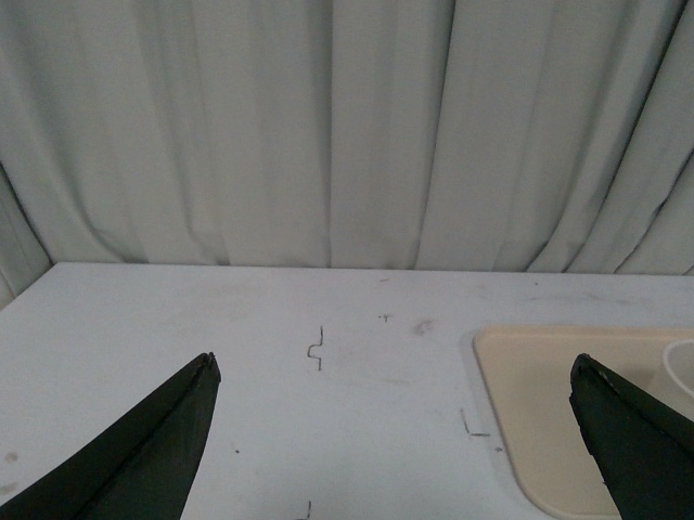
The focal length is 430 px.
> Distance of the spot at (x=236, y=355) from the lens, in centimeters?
Maybe 47.0 centimeters.
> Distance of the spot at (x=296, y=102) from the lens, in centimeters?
Maybe 46.8 centimeters.
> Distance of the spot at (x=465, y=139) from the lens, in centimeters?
Maybe 48.3 centimeters.
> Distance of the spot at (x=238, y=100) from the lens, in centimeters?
Maybe 46.5 centimeters.
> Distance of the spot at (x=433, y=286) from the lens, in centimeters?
Maybe 59.2 centimeters.
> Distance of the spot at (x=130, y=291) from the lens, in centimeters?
Maybe 57.4 centimeters.
